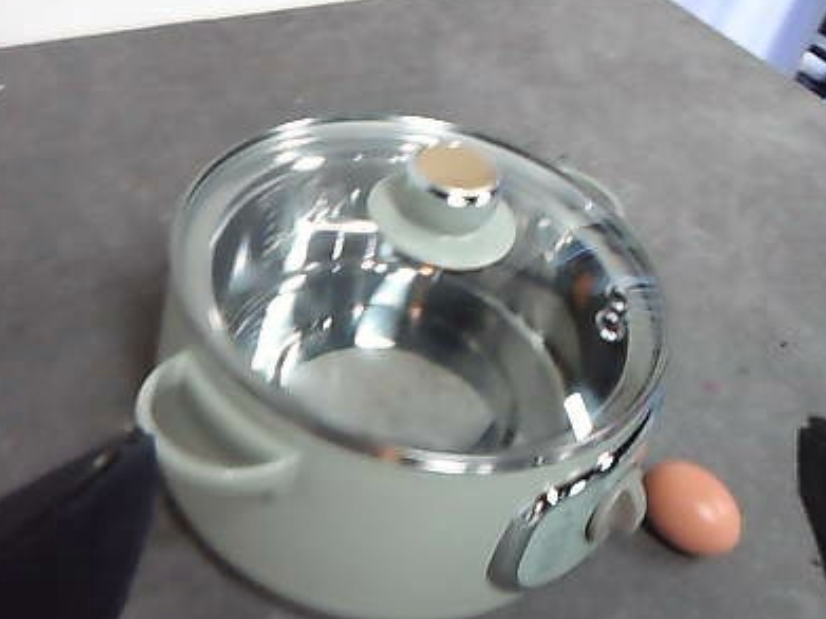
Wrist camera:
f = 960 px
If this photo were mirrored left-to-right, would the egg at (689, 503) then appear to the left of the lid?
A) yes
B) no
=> A)
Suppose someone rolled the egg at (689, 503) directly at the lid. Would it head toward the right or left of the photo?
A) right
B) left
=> B)
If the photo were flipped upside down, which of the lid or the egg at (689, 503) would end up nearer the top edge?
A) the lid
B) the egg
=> B)
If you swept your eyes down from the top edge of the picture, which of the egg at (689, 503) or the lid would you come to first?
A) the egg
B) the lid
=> B)
